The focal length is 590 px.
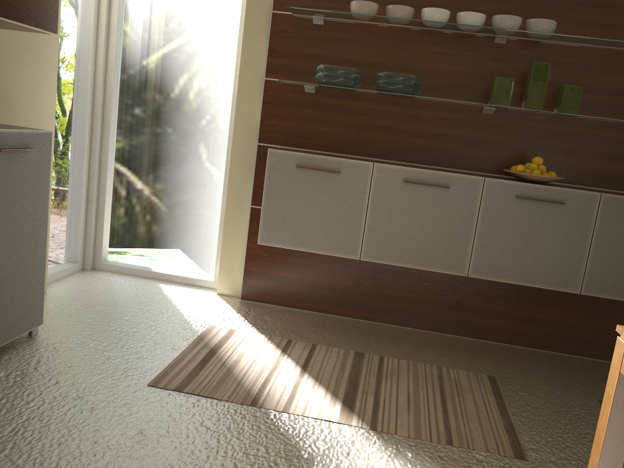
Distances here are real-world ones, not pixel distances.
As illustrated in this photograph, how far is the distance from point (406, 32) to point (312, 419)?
7.58ft

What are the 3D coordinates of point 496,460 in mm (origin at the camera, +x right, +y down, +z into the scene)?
(726, 890, 2324)

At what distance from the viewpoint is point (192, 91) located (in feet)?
12.8

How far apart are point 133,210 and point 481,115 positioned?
2402 mm

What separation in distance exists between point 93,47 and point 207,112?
0.85 meters

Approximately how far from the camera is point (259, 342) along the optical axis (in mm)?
3212

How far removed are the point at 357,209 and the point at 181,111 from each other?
144 cm

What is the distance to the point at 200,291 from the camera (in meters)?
4.01

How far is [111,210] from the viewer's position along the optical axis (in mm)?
4131

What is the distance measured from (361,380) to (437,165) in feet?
4.73

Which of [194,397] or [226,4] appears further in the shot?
[226,4]

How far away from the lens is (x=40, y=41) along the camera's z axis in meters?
3.14

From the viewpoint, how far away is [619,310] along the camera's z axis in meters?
3.59

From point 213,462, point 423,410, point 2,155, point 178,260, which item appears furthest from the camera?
point 178,260

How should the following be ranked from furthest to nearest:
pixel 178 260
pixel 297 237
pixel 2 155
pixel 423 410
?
pixel 178 260 → pixel 297 237 → pixel 423 410 → pixel 2 155

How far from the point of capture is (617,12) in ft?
10.9

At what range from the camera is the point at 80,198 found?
13.2ft

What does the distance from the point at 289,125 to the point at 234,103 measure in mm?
449

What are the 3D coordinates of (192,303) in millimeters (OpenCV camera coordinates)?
(-758, 439, 3745)

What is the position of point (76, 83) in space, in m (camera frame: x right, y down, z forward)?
(-1.51, -0.96, 3.75)

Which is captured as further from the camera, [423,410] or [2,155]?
[423,410]

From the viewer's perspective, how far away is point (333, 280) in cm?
382

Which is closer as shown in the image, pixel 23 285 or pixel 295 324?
pixel 23 285
